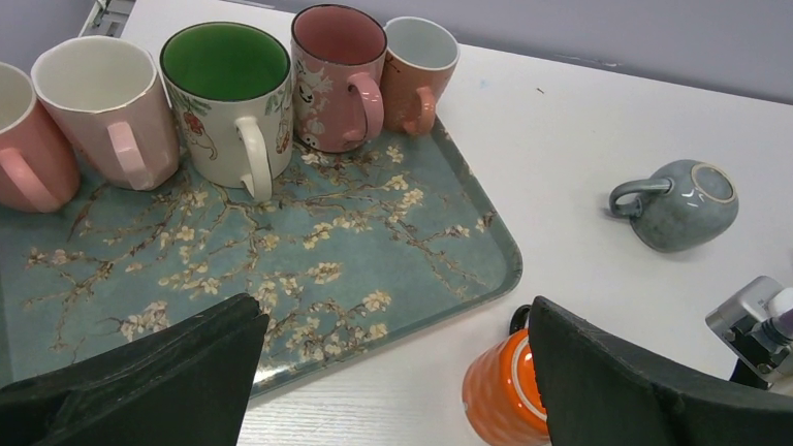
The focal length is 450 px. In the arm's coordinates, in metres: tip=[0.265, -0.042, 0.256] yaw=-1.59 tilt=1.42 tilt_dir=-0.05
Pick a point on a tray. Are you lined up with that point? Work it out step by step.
Tray: at (375, 250)
Spot straight below the gripper: (338, 423)
Gap right in the picture: about 0.021 m
Gap up in the picture: about 0.159 m
Picture right, in the arm's axes = (cos(yaw), sin(yaw)) = (cos(-1.59), sin(-1.59)) = (-0.019, -1.000)
Picture up, in the arm's axes = (-sin(yaw), cos(yaw)) = (1.000, -0.019)
Move = gap right * picture right + gap up * picture up = 0.021 * (-0.019, -1.000) + 0.159 * (1.000, -0.019) = (0.159, -0.024) m
New position = tip + move = (0.265, -0.042) + (0.159, -0.024) = (0.424, -0.066) m
Distance to move = sqrt(0.159^2 + (-0.024)^2) = 0.161 m
Lined up (within 0.02 m)? 0.161 >= 0.02, so no
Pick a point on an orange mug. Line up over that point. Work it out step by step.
Orange mug: at (506, 413)
Spot straight below the gripper: (338, 423)
Gap right in the picture: about 0.117 m
Gap up in the picture: about 0.001 m
Picture right, in the arm's axes = (cos(yaw), sin(yaw)) = (cos(-1.59), sin(-1.59)) = (-0.019, -1.000)
Picture up, in the arm's axes = (-sin(yaw), cos(yaw)) = (1.000, -0.019)
Move = gap right * picture right + gap up * picture up = 0.117 * (-0.019, -1.000) + 0.001 * (1.000, -0.019) = (-0.001, -0.117) m
New position = tip + move = (0.265, -0.042) + (-0.001, -0.117) = (0.264, -0.159) m
Distance to move = sqrt((-0.001)^2 + (-0.117)^2) = 0.117 m
Lined up before moving (within 0.02 m)? 0.117 >= 0.02, so no
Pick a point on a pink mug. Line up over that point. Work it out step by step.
Pink mug: at (99, 88)
Spot straight below the gripper: (338, 423)
Gap right in the picture: about -0.221 m
Gap up in the picture: about 0.232 m
Picture right, in the arm's axes = (cos(yaw), sin(yaw)) = (cos(-1.59), sin(-1.59)) = (-0.019, -1.000)
Picture up, in the arm's axes = (-sin(yaw), cos(yaw)) = (1.000, -0.019)
Move = gap right * picture right + gap up * picture up = -0.221 * (-0.019, -1.000) + 0.232 * (1.000, -0.019) = (0.236, 0.217) m
New position = tip + move = (0.265, -0.042) + (0.236, 0.217) = (0.501, 0.175) m
Distance to move = sqrt(0.236^2 + 0.217^2) = 0.321 m
Lined up before moving (within 0.02 m)? 0.321 >= 0.02, so no
